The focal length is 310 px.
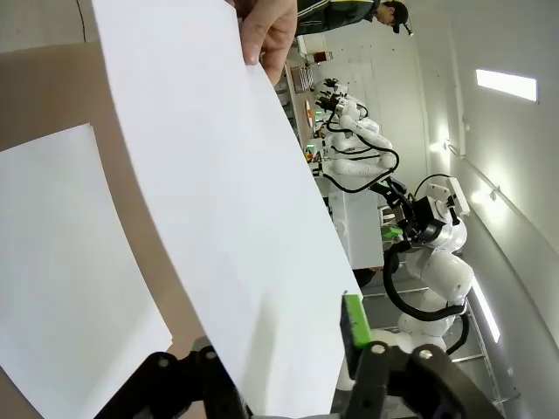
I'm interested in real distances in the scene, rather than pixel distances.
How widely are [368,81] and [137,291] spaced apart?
5099 millimetres

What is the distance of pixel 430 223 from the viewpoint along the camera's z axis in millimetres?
556

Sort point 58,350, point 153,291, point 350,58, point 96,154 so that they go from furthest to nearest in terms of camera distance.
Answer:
point 350,58 → point 153,291 → point 96,154 → point 58,350

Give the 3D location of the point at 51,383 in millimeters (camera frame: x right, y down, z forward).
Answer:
(-205, 140, 197)

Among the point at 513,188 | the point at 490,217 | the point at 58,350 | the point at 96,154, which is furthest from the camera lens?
the point at 490,217

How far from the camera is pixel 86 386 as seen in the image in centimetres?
23.6

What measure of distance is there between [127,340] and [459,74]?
4.432 m

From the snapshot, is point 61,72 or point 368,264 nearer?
point 61,72

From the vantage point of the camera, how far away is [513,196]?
276.5cm

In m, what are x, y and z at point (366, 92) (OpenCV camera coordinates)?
(1.317, -2.123, 4.655)

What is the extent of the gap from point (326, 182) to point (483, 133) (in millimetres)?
2311

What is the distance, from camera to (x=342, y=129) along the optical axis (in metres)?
2.133

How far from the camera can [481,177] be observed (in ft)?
10.968

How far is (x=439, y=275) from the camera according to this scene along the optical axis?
64.1 cm

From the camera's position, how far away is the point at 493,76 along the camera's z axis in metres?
2.644

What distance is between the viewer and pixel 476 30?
2649 millimetres

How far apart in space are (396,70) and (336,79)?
1.108 m

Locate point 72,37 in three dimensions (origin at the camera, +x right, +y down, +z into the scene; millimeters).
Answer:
(-1063, -939, 1113)

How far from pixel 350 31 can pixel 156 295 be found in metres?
5.232

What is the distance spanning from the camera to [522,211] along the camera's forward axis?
2.610 m

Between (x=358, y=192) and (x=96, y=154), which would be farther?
(x=358, y=192)

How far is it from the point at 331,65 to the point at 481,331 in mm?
4560

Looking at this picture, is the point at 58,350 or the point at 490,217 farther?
the point at 490,217
